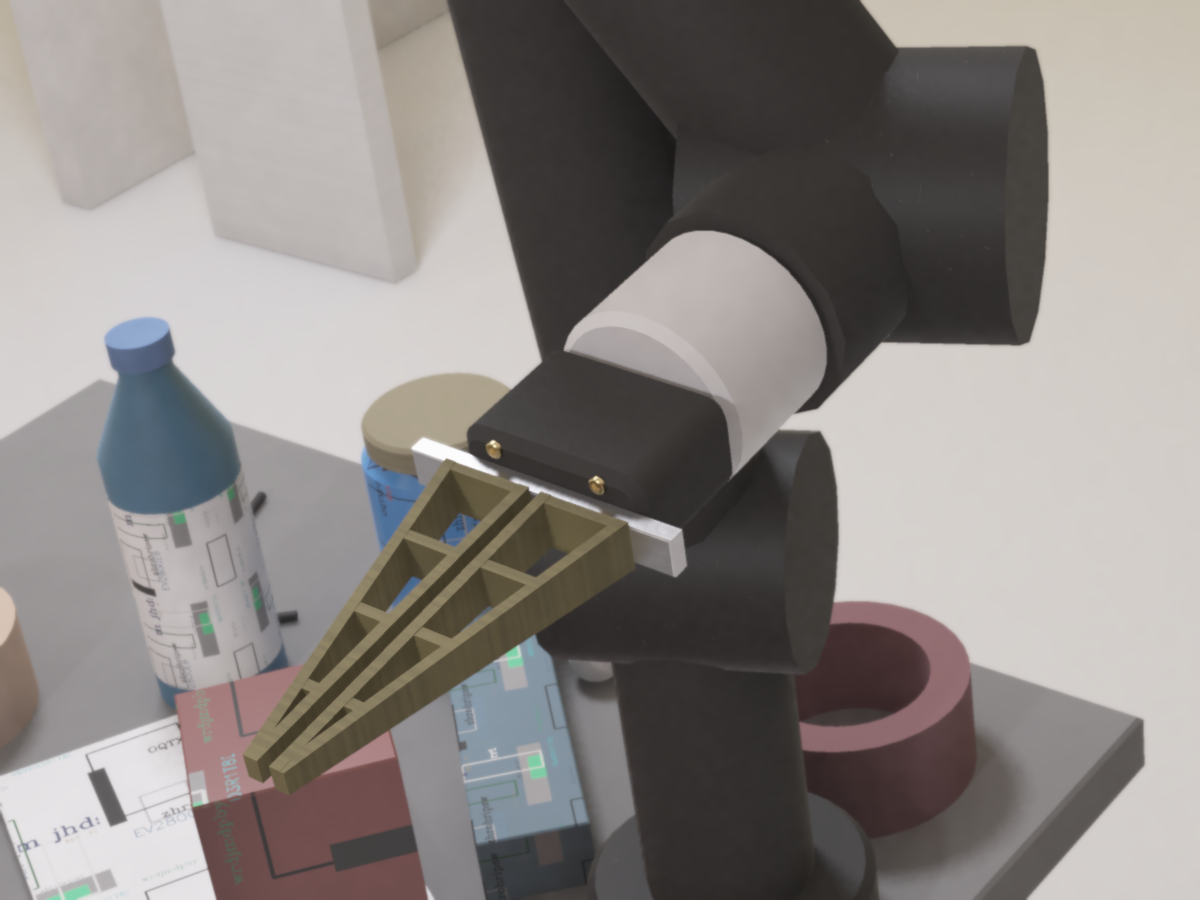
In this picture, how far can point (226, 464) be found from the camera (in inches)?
46.74

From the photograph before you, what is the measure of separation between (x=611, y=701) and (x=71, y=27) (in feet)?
7.446

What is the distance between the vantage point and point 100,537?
4.570 feet

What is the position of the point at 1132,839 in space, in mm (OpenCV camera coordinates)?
(424, 310, 2042)

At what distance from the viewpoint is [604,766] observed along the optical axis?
45.76 inches

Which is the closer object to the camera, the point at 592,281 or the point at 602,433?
the point at 602,433

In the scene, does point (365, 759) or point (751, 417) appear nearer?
point (751, 417)

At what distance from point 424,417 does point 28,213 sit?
7.463ft

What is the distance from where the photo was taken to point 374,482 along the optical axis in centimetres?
122.9

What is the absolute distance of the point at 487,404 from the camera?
4.054ft

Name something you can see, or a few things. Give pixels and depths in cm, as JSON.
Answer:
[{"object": "box", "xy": [521, 777], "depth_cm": 110.9}]

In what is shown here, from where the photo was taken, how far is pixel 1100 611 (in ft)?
7.581

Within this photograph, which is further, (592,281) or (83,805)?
(83,805)

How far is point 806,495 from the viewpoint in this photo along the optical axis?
93.1 cm

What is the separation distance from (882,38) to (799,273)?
8.8cm

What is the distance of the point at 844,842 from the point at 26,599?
0.511 m

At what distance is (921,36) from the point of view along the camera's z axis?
350.1 centimetres

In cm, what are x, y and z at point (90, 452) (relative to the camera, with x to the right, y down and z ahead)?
(-29.3, 0.1, 147.6)
